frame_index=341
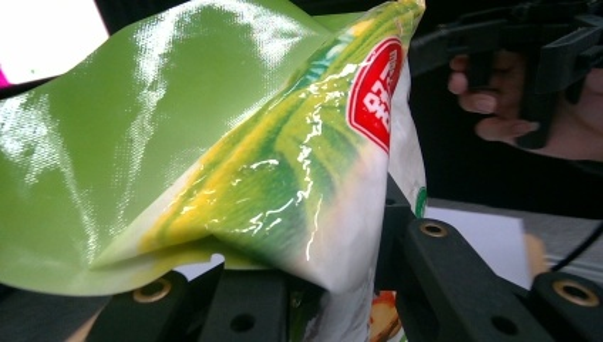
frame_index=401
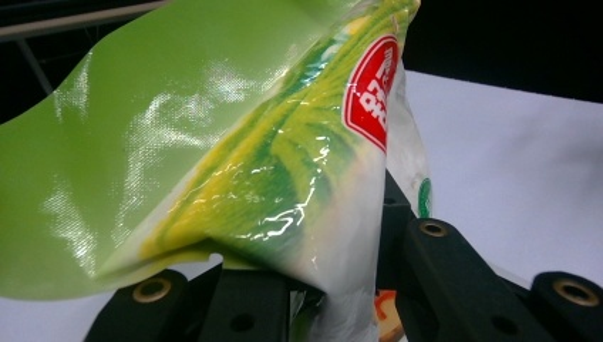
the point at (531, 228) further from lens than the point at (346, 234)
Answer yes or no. yes
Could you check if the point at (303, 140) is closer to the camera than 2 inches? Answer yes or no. no
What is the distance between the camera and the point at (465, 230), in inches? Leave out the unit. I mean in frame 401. 10.6
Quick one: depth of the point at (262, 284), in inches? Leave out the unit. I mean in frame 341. 2.3
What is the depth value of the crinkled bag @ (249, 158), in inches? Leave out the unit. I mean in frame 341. 2.7
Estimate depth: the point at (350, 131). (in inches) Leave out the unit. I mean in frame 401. 2.9
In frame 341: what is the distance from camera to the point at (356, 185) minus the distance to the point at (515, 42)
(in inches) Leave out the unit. -6.2
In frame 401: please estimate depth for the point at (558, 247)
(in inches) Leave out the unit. 9.6
